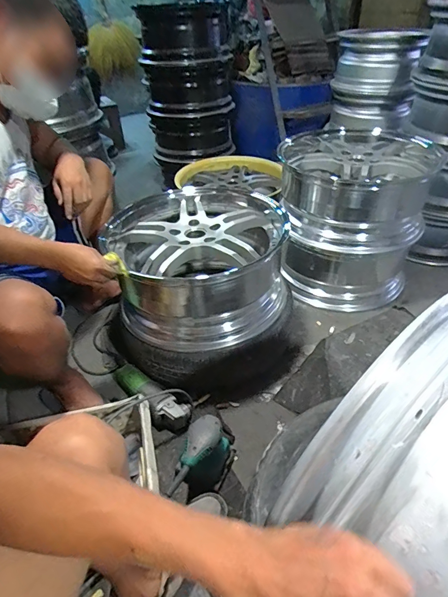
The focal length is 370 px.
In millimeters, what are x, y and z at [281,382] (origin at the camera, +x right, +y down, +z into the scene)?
(159, 234, 1031)

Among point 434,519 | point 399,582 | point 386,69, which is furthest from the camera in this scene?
point 386,69

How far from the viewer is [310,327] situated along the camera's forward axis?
1.189m

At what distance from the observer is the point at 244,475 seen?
86.4 centimetres

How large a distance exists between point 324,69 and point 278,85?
0.331 meters

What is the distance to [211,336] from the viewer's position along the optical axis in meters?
0.941

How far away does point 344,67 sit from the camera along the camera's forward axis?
4.953 ft

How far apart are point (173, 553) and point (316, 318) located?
100.5 centimetres

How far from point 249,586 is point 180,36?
203.6cm

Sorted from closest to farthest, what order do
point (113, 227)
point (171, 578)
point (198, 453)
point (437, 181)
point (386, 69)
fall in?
point (171, 578) < point (198, 453) < point (113, 227) < point (437, 181) < point (386, 69)

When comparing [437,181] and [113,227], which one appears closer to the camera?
[113,227]

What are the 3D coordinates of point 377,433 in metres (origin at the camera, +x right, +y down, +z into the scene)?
(0.152, 0.133, 0.366)

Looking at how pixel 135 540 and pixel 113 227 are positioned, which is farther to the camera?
pixel 113 227

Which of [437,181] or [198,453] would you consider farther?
[437,181]

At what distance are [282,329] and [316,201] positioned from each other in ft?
1.407

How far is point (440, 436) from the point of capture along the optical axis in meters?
0.364

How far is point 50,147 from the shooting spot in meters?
1.176

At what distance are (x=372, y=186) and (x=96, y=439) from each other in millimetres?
1002

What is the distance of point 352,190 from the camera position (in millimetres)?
1082

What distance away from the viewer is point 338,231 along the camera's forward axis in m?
1.189

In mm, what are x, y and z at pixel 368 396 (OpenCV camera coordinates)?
(148, 100, 381)

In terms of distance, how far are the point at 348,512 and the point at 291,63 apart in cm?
230.8

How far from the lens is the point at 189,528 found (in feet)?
1.002
